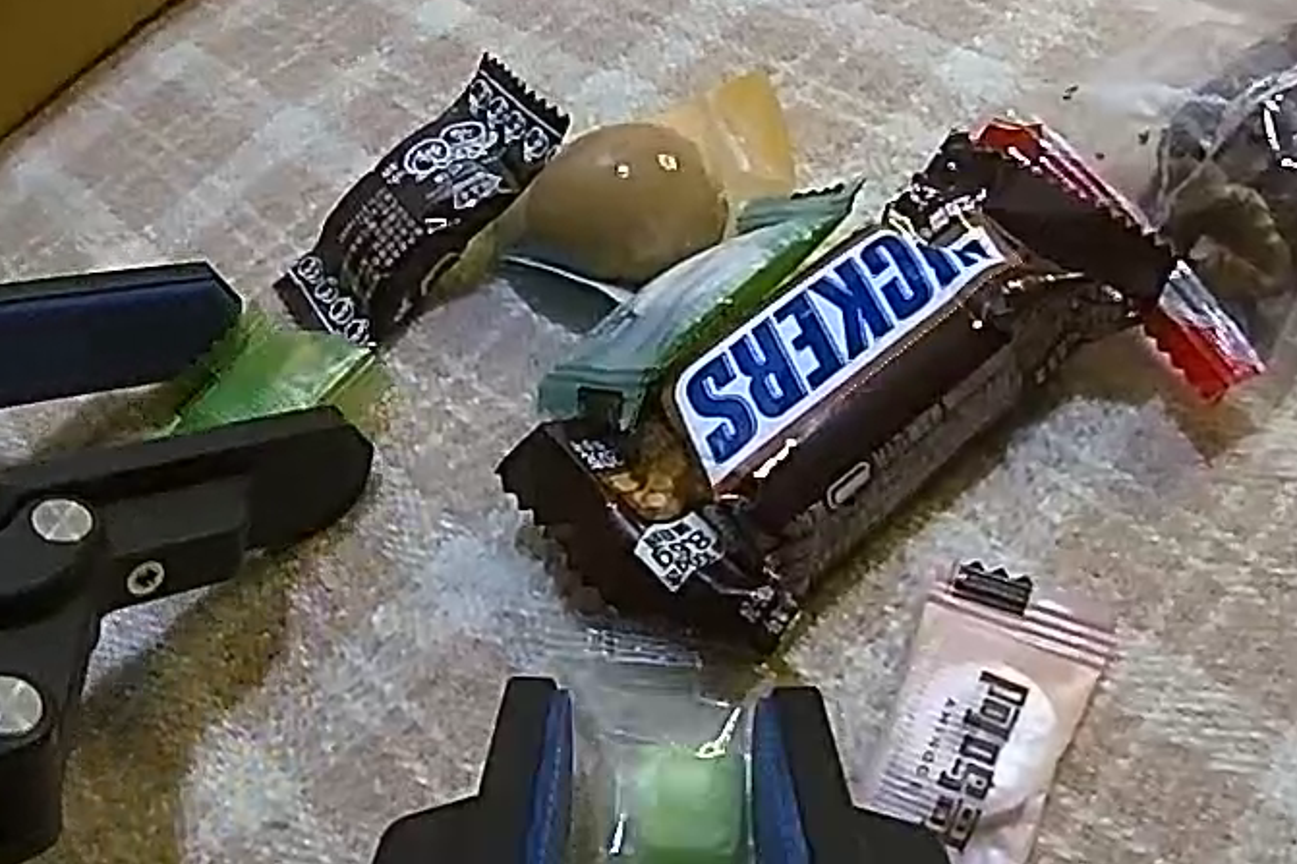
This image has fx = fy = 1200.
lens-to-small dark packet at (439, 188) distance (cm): 17.4
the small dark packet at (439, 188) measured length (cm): 5.0
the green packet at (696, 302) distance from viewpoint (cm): 14.7
